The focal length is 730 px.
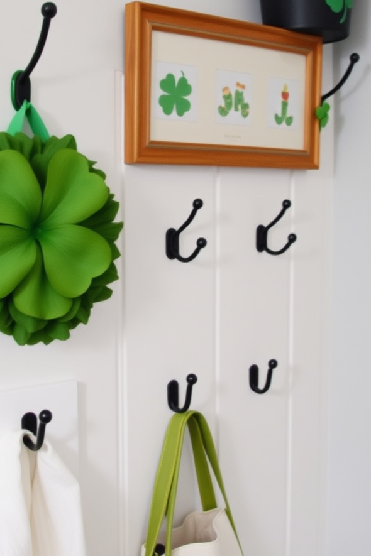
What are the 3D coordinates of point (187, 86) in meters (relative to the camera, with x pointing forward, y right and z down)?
(1.07, 0.00, -0.28)

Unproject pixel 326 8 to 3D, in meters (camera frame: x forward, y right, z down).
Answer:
(1.11, 0.21, -0.40)

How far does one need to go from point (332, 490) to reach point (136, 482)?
1.52ft

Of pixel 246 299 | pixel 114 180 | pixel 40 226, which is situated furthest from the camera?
pixel 246 299

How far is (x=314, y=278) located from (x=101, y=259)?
0.55 meters

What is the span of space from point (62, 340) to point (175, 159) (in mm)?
319

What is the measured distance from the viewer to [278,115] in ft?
3.93

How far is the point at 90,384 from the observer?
39.6 inches

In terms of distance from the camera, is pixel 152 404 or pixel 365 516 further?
pixel 365 516

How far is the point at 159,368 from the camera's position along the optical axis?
1087mm

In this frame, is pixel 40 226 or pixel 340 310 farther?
pixel 340 310

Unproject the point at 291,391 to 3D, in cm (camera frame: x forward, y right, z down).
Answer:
(129, 18, 20)

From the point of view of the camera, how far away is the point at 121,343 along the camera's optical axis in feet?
3.41

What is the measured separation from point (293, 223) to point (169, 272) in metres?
0.29

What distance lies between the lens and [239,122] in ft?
3.74

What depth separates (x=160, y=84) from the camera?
1.03 m

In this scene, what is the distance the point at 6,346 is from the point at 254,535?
0.59 meters

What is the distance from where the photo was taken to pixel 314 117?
1245 mm

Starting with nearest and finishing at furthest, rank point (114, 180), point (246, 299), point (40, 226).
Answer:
point (40, 226), point (114, 180), point (246, 299)

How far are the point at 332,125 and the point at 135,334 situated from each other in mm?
553

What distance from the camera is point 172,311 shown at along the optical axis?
110cm

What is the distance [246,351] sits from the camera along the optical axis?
1208mm

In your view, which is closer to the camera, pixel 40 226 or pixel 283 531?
pixel 40 226
